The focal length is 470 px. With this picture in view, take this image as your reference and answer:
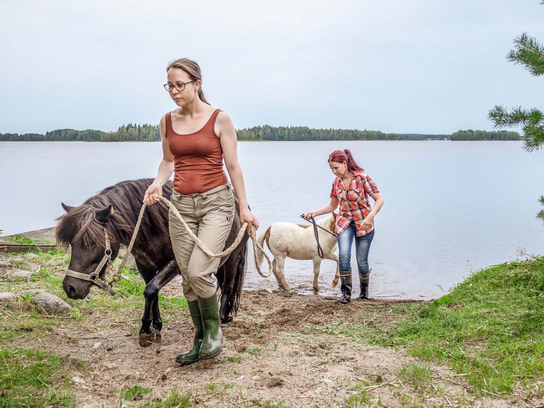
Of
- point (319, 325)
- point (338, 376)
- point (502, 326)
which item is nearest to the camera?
point (338, 376)

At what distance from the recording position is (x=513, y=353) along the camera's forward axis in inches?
149

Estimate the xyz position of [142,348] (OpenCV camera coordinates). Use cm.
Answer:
(-127, 142, 473)

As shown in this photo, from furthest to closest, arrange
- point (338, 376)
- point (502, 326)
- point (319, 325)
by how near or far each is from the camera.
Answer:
point (319, 325)
point (502, 326)
point (338, 376)

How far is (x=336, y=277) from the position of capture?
8.96 metres

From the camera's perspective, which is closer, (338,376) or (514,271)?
(338,376)

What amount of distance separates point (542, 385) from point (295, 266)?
8.07 metres

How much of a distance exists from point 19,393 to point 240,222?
252 centimetres

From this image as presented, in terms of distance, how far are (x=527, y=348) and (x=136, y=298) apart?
491 cm

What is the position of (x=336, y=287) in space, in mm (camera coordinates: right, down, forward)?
(1293, 1651, 9378)

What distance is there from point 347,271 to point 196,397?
13.7 ft

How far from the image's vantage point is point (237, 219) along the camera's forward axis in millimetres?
5035

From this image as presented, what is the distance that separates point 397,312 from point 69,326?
13.0 ft

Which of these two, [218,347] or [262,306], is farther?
[262,306]

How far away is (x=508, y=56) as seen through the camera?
291 inches

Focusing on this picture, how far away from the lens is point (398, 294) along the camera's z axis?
28.7ft

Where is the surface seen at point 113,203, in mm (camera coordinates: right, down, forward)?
(-1510, -7, 4618)

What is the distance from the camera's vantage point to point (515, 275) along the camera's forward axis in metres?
6.12

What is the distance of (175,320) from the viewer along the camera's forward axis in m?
5.86

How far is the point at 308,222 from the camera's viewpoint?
11299 millimetres

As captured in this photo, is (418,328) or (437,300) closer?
(418,328)

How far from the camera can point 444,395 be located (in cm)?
329

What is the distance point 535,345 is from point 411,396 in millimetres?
1352
